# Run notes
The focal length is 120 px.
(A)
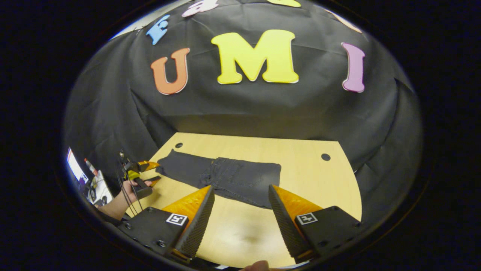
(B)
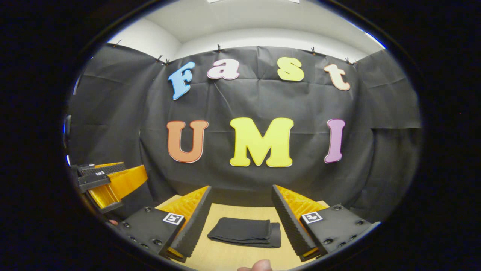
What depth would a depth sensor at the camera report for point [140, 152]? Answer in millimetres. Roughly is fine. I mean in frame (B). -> 648 millimetres
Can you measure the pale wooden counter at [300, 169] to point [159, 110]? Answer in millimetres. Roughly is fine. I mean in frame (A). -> 964 millimetres
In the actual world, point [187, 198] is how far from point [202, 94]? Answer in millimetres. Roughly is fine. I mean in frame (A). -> 606 millimetres
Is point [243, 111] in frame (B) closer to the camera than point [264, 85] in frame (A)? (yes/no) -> no
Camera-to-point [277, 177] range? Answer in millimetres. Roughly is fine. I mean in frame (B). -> 670 millimetres
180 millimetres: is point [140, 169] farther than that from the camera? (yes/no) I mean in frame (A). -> yes
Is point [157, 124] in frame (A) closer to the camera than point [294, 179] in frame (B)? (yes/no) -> no
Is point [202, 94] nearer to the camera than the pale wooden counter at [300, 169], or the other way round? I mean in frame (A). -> the pale wooden counter at [300, 169]
